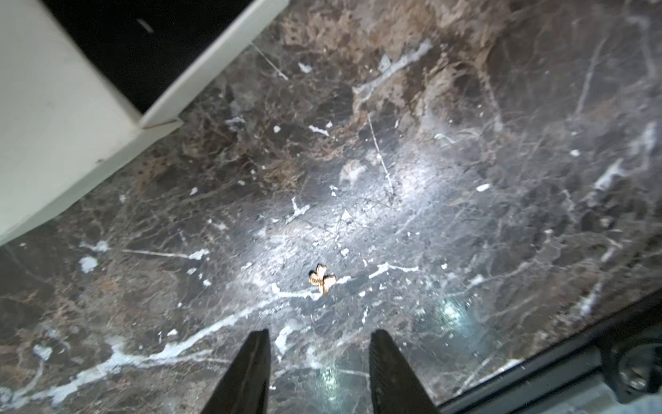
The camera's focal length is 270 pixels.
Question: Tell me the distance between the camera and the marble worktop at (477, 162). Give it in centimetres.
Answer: 15.4

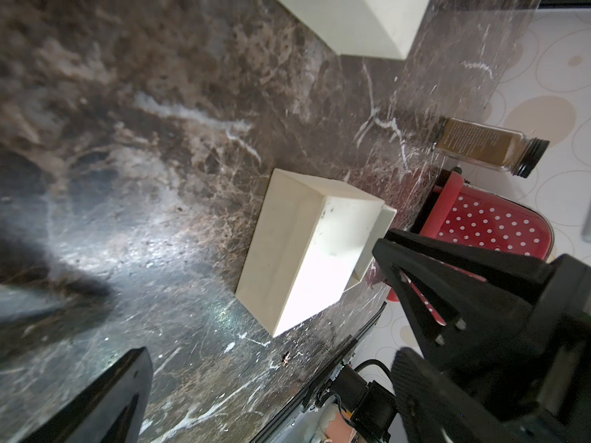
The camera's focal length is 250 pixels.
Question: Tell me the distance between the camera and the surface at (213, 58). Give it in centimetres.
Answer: 8.3

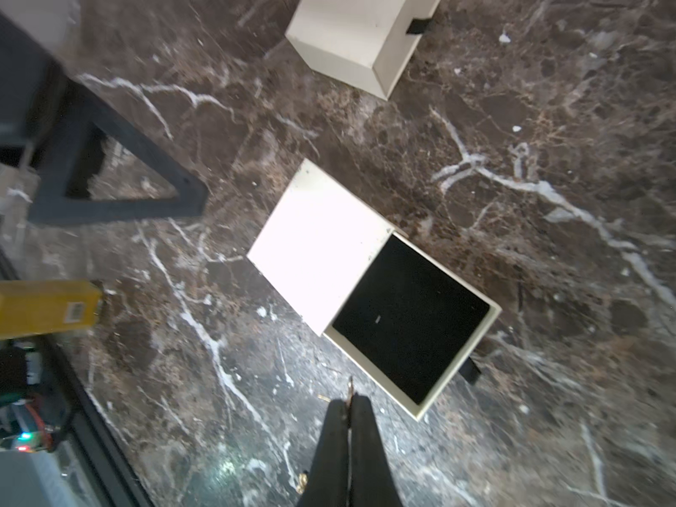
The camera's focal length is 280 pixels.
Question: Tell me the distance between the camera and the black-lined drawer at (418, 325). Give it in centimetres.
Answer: 17.1

